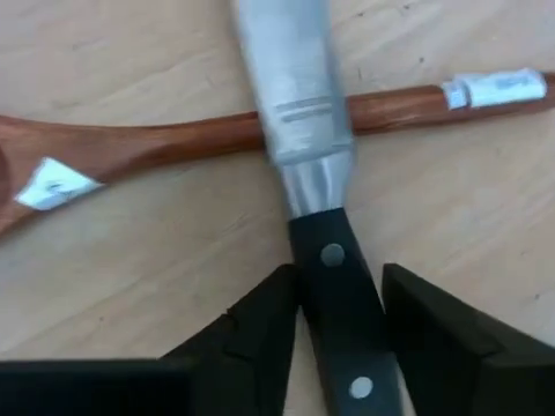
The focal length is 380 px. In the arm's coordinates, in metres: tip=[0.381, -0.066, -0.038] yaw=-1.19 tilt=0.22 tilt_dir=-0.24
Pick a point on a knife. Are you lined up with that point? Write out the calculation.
Knife: pixel (283, 24)
Where the gripper would land: (332, 276)
Error right in the image ≈ -0.014 m
Error up in the image ≈ 0.066 m
Image right, in the arm's axes = (cos(yaw), sin(yaw)) = (cos(-1.19), sin(-1.19)) = (0.372, -0.928)
Image up, in the arm's axes = (-sin(yaw), cos(yaw)) = (0.928, 0.372)
Move = error right · image right + error up · image up = -0.014 · (0.372, -0.928) + 0.066 · (0.928, 0.372) = (0.056, 0.038) m
Target = tip + move = (0.381, -0.066) + (0.056, 0.038) = (0.437, -0.028) m
Distance to move = √(0.056² + 0.038²) = 0.068 m
Lined up (within 0.02 m)? 0.068 ≥ 0.02, so no
